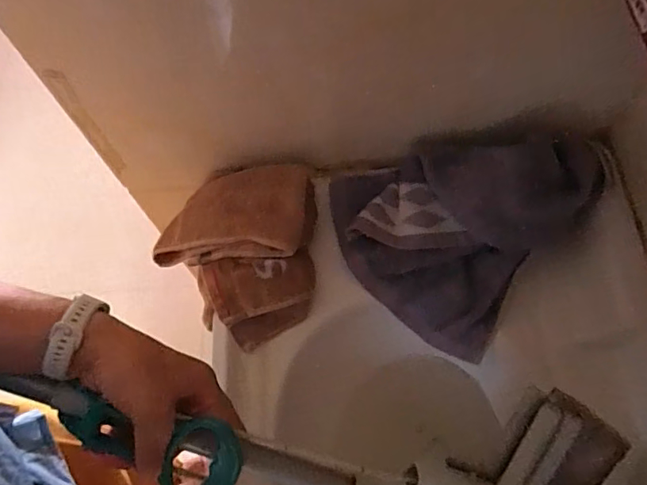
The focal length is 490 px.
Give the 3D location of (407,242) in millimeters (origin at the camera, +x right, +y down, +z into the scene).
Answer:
(96, 0, 556)

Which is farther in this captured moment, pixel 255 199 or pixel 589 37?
pixel 255 199

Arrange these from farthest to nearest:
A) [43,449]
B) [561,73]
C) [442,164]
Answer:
1. [442,164]
2. [561,73]
3. [43,449]

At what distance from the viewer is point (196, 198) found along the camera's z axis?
573mm

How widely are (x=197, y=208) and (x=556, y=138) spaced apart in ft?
1.30

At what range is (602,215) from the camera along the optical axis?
1.604 ft

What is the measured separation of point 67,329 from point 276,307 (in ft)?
0.78

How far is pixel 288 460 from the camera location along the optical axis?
1.281ft

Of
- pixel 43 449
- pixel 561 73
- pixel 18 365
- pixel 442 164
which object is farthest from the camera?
pixel 442 164

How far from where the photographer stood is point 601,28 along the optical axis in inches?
17.24

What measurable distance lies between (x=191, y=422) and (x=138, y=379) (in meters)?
0.05

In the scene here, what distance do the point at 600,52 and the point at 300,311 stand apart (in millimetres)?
393

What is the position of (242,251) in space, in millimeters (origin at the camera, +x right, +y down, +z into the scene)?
(-90, 10, 543)

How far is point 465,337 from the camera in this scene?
557 millimetres

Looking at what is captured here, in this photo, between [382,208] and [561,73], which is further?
[382,208]

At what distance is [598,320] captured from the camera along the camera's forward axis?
0.51 metres

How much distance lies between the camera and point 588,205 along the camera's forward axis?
0.49m

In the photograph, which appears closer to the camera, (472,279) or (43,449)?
(43,449)

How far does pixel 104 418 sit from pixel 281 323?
21.3 cm

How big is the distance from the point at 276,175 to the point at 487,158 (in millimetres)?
235

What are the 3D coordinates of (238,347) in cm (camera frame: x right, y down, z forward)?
(-9.3, 11.4, 53.1)

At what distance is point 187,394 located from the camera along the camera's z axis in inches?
14.32

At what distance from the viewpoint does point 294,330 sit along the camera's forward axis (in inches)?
21.64
